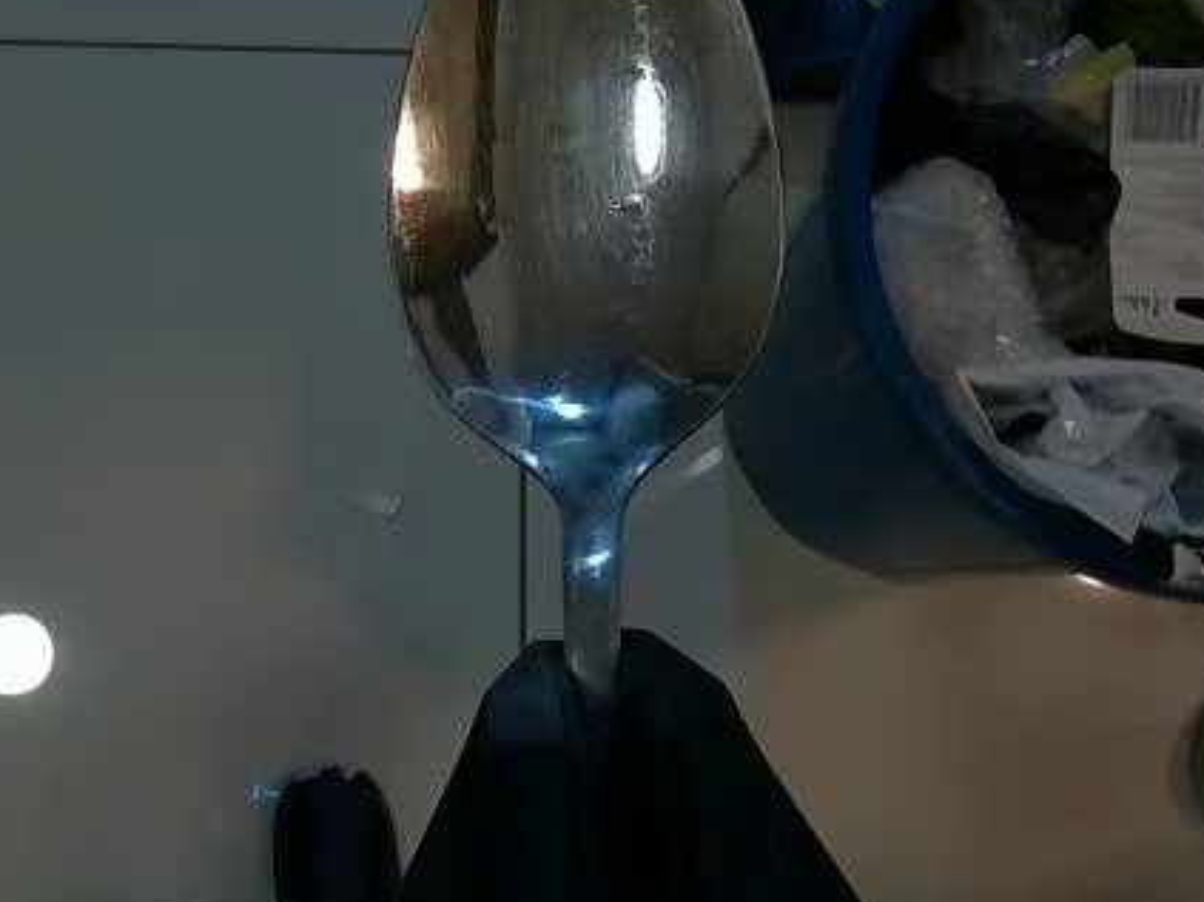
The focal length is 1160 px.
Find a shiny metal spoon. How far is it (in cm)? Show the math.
Location: (582, 166)
Opposite edges: (402, 288), (775, 288)
Size in the image = 775 − 402 = 373 px
Physical size ≈ 3.9 cm
Depth = focal length × physical size ÷ size in the image = 1160 × 3.9 ÷ 373 = 12.1 cm
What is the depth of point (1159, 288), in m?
0.41
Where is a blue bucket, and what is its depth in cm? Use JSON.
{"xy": [917, 473], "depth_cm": 41.9}
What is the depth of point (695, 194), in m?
0.12
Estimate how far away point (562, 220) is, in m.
0.12
